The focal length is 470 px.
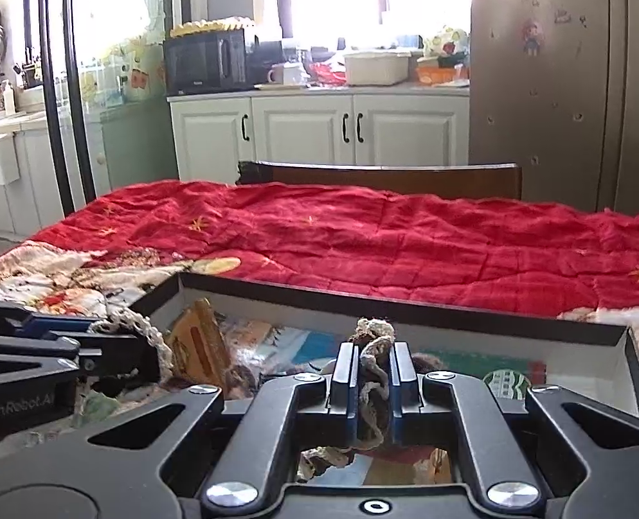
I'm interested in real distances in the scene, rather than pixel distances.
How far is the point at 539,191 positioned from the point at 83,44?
184.1cm

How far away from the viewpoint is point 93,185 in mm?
1844

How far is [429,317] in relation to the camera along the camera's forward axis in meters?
0.291

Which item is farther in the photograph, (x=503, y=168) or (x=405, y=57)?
(x=405, y=57)

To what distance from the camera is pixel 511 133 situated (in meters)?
1.235

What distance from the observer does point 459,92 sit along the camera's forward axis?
1.568m

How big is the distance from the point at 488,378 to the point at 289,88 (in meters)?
1.767

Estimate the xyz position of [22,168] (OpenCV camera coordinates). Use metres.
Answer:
(-1.801, -0.514, 2.446)

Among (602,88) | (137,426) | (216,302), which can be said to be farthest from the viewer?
(602,88)

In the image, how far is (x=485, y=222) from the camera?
0.486m

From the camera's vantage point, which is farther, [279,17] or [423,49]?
[279,17]

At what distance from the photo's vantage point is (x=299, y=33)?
2.149 m

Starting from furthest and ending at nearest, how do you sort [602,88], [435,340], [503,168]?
[602,88] → [503,168] → [435,340]

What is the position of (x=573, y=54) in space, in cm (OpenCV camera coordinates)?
(67.1, -55.3, 107.1)

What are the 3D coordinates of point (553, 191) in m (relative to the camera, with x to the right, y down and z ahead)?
(0.664, -0.194, 1.244)

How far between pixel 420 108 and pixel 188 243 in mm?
1369

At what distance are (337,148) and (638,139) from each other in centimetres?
111.2

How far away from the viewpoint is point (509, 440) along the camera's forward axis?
67 millimetres

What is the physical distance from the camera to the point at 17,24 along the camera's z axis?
288.7cm

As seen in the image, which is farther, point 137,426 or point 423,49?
point 423,49

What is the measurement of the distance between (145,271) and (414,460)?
0.326 meters

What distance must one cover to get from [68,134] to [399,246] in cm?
177.1

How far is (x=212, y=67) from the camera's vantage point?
1932 millimetres
